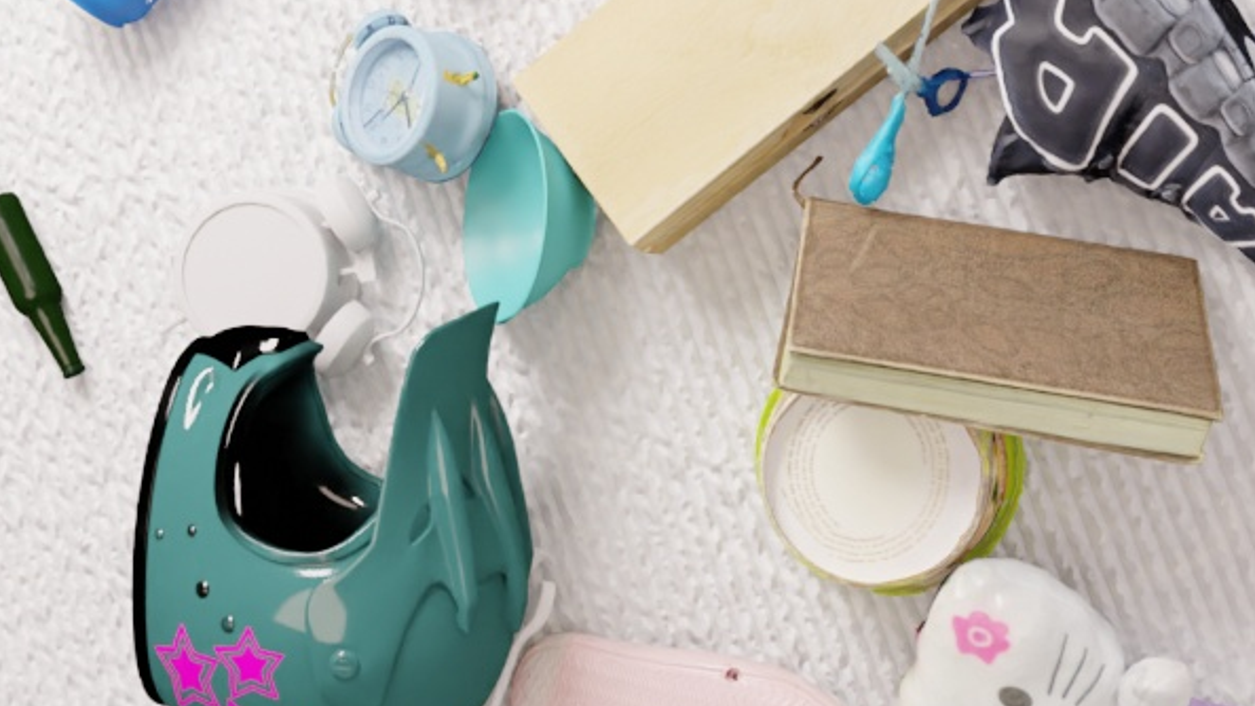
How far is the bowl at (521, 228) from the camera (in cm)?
110.1
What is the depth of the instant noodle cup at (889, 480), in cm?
102.9
